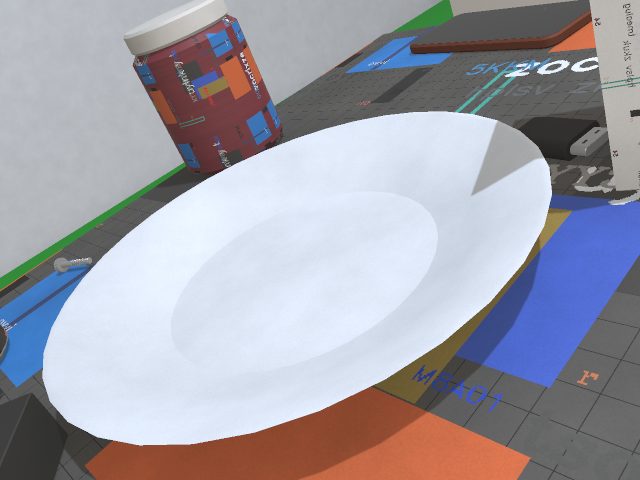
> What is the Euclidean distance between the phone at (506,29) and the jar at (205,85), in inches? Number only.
9.0
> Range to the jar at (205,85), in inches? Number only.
15.5
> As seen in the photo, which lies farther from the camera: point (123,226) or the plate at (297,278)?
point (123,226)
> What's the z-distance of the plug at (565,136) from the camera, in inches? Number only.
10.6
